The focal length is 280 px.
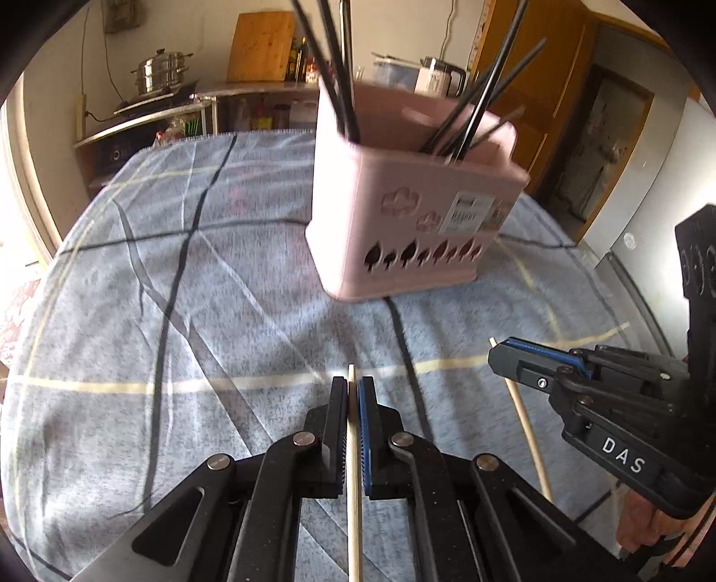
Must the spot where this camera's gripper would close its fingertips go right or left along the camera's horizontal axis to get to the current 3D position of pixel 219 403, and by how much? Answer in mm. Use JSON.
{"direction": "left", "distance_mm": 76}

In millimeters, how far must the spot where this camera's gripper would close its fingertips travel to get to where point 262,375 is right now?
58

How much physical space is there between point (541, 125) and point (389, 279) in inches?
69.09

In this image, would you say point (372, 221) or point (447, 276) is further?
point (447, 276)

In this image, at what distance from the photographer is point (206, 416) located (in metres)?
0.131

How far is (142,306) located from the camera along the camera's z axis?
6.38 inches

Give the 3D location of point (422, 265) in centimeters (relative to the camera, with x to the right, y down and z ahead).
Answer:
(5.2, -3.7, 20.4)

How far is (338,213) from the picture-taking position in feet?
0.522

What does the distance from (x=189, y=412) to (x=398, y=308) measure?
15.7 centimetres

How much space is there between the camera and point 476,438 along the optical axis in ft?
0.488

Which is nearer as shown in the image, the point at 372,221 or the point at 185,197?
the point at 372,221

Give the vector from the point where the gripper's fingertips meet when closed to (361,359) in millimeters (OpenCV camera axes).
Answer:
(4, -6, 40)

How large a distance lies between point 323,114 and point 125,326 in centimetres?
20.1

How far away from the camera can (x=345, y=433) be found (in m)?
0.085

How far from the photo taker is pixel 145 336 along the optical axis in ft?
0.490

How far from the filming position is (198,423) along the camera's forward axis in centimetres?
12.7

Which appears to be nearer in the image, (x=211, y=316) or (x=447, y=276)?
(x=211, y=316)

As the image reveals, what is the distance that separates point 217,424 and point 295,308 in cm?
9.2

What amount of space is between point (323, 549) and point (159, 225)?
0.299m

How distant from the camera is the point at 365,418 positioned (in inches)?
3.56

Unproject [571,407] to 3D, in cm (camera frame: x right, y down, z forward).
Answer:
(8.3, 3.6, 7.7)

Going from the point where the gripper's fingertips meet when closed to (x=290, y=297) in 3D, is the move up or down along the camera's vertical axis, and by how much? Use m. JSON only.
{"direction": "up", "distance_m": 0.046}

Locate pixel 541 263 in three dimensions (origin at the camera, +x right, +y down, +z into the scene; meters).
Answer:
(0.234, -0.063, 0.283)

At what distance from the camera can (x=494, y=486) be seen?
0.183 feet

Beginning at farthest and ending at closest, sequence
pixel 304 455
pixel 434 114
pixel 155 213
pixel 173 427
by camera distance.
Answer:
pixel 155 213
pixel 434 114
pixel 173 427
pixel 304 455

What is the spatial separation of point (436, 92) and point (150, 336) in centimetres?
129.2

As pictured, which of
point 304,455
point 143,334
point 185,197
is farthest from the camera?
point 185,197
